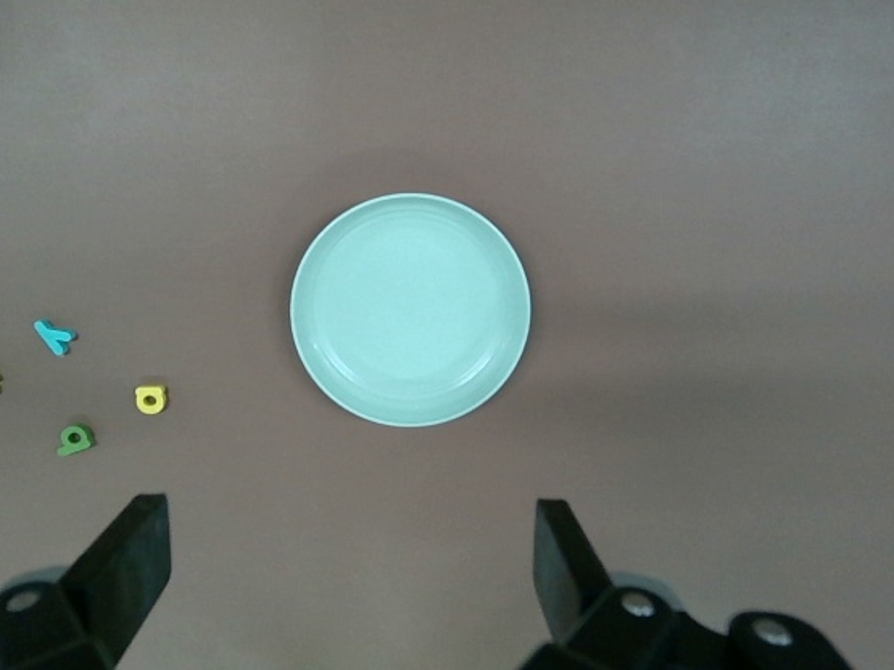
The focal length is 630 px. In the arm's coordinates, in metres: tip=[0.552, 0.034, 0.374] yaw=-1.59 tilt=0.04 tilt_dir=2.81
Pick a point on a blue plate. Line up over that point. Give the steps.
Blue plate: pixel (411, 298)
Going straight down, the gripper lands at: (387, 287)
Gap right in the image ≈ 0.020 m
Gap up in the image ≈ -0.011 m
Image right, in the arm's axes = (cos(yaw), sin(yaw)) = (cos(-1.59), sin(-1.59)) = (-0.019, -1.000)
Image up, in the arm's axes = (-sin(yaw), cos(yaw)) = (1.000, -0.019)
Move = gap right × image right + gap up × image up = 0.020 × (-0.019, -1.000) + (-0.011) × (1.000, -0.019) = (-0.011, -0.020) m
Goal = tip + move = (0.552, 0.034) + (-0.011, -0.020) = (0.541, 0.014) m
Length of the move = √((-0.011)² + (-0.020)²) = 0.023 m
Lined up already (within 0.02 m)? 0.023 ≥ 0.02, so no
